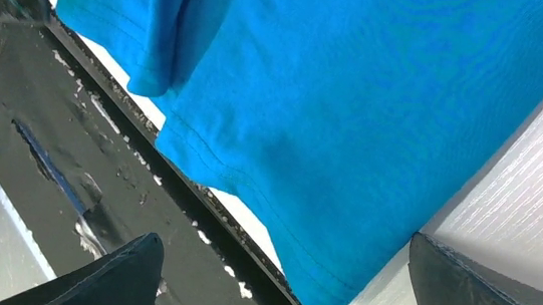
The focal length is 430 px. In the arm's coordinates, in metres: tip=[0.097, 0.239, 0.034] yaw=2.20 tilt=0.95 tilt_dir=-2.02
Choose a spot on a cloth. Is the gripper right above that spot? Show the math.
Cloth: pixel (342, 70)
Going straight down, the gripper lands at: (310, 235)
Offset right in the picture ≈ 0.011 m
Offset up in the picture ≈ 0.060 m
Picture right, in the arm's axes = (cos(yaw), sin(yaw)) = (cos(2.20), sin(2.20)) = (-0.589, 0.808)
Picture up, in the arm's axes = (-sin(yaw), cos(yaw)) = (-0.808, -0.589)
Move = offset right · picture right + offset up · picture up = 0.011 · (-0.589, 0.808) + 0.060 · (-0.808, -0.589) = (-0.055, -0.026) m
New position = tip + move = (0.097, 0.239) + (-0.055, -0.026) = (0.042, 0.213) m
Distance to move = √((-0.055)² + (-0.026)²) = 0.061 m
Lined up (within 0.02 m)? 0.061 ≥ 0.02, so no
